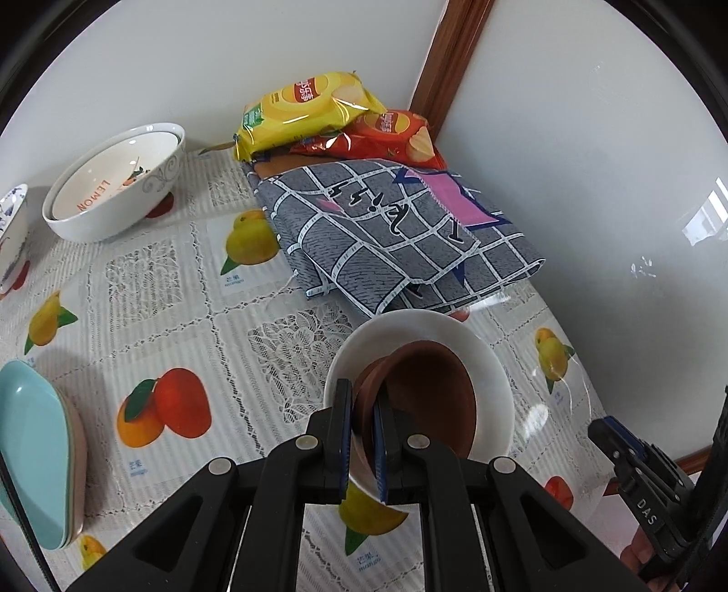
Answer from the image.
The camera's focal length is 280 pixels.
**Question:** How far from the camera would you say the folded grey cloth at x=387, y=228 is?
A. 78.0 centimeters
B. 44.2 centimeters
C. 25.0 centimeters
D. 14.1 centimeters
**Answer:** C.

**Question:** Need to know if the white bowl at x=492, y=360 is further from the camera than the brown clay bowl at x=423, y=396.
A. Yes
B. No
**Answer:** A.

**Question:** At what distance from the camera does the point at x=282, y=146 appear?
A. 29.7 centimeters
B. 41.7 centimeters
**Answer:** A.

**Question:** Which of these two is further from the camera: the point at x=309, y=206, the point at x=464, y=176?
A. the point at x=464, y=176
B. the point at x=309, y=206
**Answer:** A.

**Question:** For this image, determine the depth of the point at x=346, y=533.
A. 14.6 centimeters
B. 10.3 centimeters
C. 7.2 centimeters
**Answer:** A.

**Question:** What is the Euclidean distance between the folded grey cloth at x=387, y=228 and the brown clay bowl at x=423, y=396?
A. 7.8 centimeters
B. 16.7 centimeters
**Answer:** B.

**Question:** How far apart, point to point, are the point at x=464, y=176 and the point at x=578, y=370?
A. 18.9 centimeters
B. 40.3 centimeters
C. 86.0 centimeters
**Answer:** B.

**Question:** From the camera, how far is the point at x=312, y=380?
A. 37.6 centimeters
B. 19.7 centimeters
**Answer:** B.

